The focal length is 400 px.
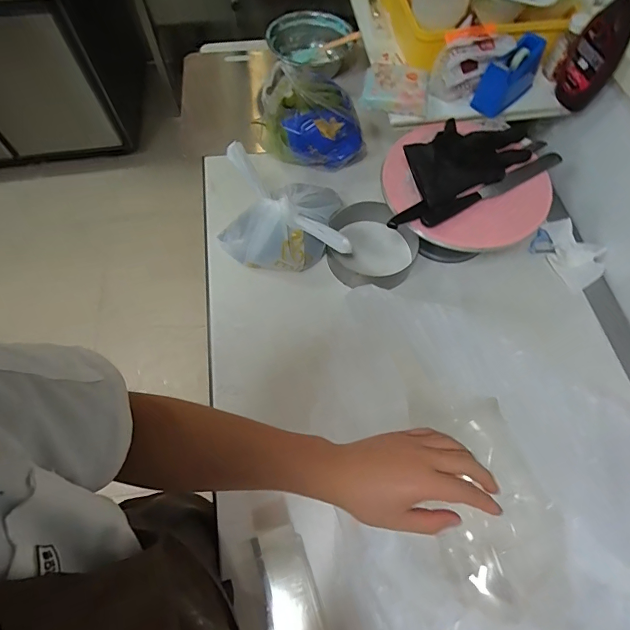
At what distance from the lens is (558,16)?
2.578 ft

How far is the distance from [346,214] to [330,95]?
1.039 feet

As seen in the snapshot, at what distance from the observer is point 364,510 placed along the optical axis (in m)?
0.367

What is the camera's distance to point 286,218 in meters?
0.705

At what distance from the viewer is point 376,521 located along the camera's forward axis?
1.214 ft

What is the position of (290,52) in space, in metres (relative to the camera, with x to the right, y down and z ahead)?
(-0.070, -0.733, 1.120)

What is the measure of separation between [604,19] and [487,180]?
32.4cm

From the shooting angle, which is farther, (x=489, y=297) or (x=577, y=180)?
(x=577, y=180)

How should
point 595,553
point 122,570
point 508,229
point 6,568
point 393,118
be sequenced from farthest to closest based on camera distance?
1. point 393,118
2. point 508,229
3. point 595,553
4. point 122,570
5. point 6,568

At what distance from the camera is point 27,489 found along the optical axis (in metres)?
0.201

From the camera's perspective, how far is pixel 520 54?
2.364ft

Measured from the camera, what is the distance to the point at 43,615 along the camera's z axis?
0.197 metres

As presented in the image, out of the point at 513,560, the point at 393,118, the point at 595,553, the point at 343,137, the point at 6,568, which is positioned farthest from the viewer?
the point at 343,137

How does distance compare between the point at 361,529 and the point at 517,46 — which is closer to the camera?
the point at 361,529

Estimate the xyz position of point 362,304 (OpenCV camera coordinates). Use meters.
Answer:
(0.064, -0.014, 0.545)

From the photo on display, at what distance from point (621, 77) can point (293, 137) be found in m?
0.595

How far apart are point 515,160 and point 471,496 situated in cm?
62.1

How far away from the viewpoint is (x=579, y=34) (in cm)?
72.9

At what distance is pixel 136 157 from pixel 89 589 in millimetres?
2480

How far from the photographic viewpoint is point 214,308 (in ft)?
2.561

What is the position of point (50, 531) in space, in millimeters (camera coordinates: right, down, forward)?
(-145, 119, 220)

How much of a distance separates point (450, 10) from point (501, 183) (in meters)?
0.458

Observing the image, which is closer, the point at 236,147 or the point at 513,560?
the point at 513,560
